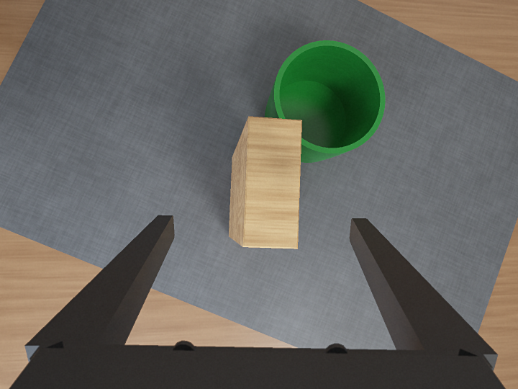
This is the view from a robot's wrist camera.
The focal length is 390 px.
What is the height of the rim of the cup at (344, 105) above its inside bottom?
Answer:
6.9 cm.
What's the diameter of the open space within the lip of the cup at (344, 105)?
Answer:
8.1 cm.
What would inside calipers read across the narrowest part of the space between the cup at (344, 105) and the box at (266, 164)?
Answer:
1.2 cm.
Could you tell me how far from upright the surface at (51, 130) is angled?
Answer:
90°.
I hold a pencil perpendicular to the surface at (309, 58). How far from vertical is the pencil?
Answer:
88°.
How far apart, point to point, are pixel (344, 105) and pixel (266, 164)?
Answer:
18.7 cm.
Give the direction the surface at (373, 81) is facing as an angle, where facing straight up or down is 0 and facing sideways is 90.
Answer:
87°.
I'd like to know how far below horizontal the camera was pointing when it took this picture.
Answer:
82°.
